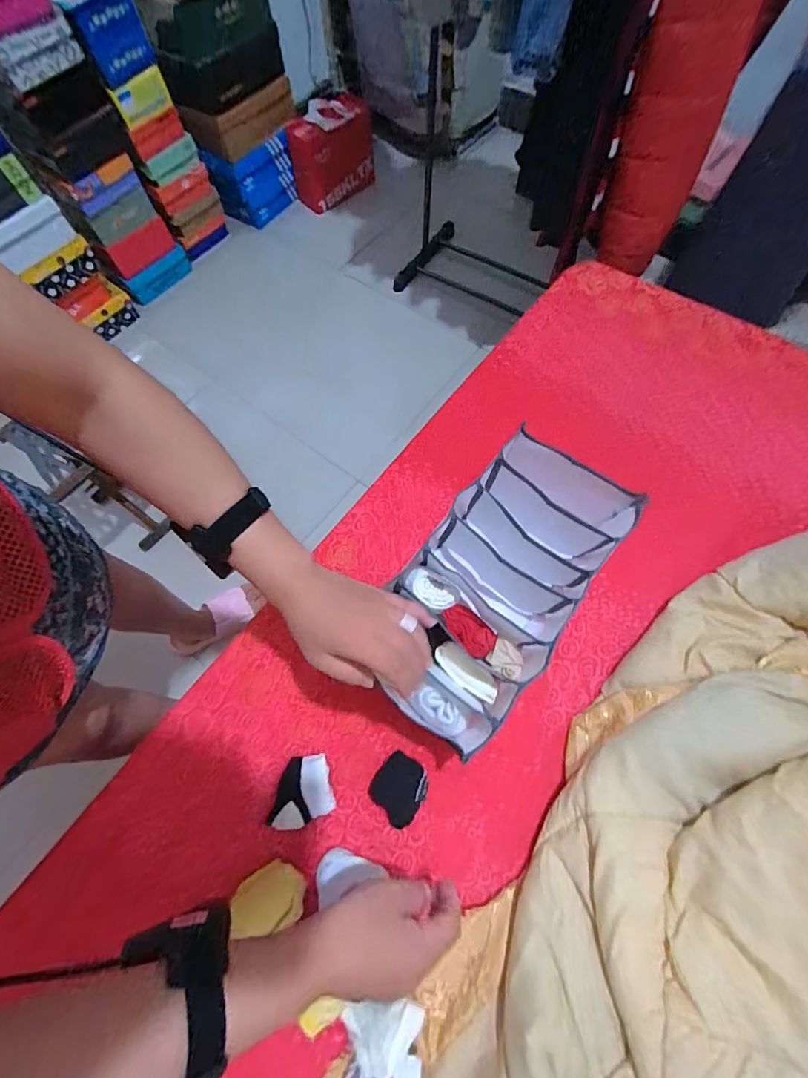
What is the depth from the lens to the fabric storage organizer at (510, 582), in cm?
51.7
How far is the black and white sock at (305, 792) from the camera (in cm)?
48.1
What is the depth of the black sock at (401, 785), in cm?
48.7
